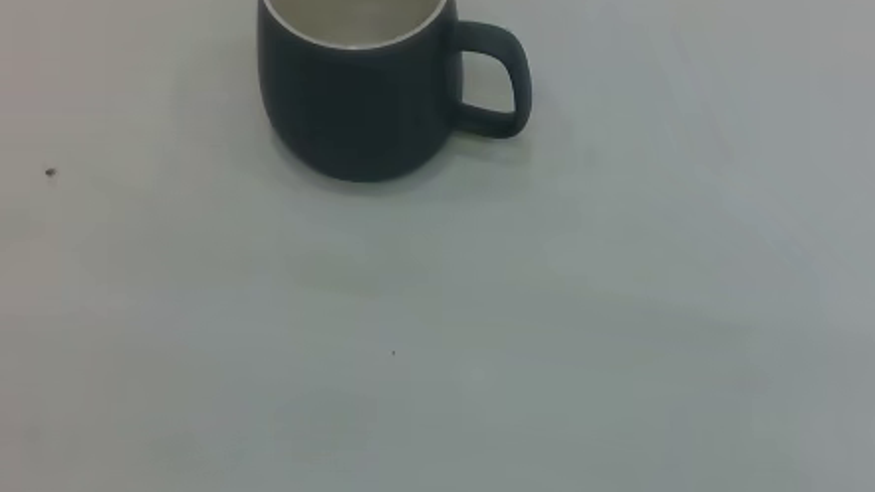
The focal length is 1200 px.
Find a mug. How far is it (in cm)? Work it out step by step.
Pixel: (350, 52)
Edges: (261, 84), (458, 16)
Span in the image = sqrt((458 - 261)^2 + (84 - 16)^2) = 208 px
Real span ≈ 9.5 cm
Distance = focal length * real span / span in the image = 1200 * 9.5 / 208 = 54.8 cm
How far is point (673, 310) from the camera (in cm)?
55.0
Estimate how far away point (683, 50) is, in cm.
62.5
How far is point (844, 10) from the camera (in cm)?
64.3
